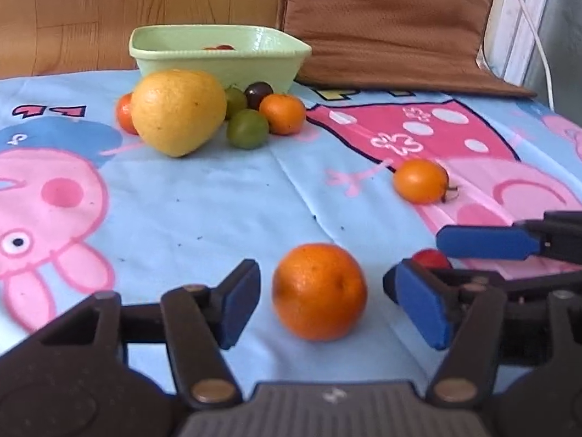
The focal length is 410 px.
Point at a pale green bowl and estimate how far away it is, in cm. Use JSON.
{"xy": [270, 56], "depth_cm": 34.3}
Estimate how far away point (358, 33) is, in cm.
57.3
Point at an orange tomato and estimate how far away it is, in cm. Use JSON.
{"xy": [285, 111], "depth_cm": 31.2}
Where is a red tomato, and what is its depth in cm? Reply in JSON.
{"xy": [121, 109], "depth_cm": 27.8}
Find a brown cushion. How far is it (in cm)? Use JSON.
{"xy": [389, 4], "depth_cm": 56.8}
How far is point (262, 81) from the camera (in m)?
0.361
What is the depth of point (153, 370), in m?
0.135
